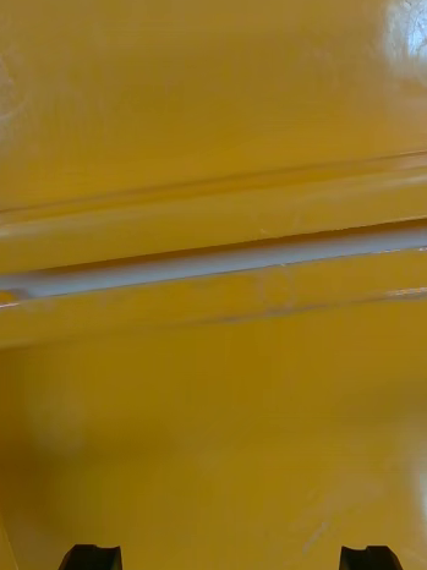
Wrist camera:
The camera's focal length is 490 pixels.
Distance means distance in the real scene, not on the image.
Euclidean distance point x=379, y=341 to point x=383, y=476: 7.2 centimeters
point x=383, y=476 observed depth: 23.1 centimeters
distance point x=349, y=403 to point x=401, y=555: 9.7 centimeters
